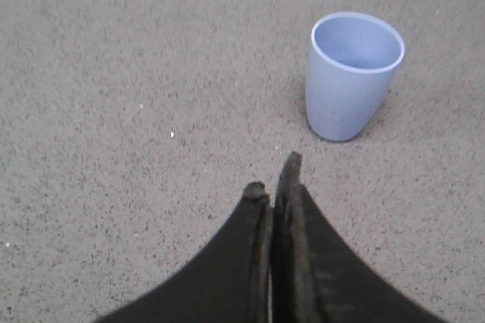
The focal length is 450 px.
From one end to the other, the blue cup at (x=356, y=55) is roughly 11.9 centimetres.
